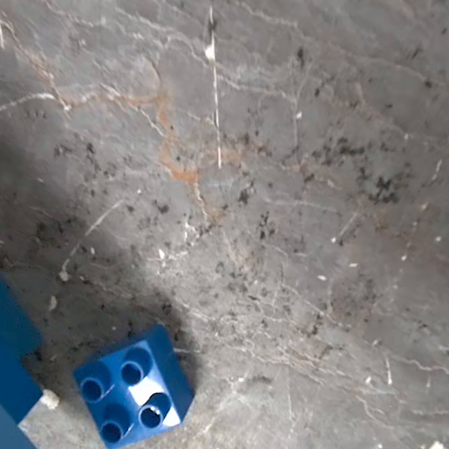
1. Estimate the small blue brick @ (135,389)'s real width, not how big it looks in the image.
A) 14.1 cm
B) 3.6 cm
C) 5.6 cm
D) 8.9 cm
B
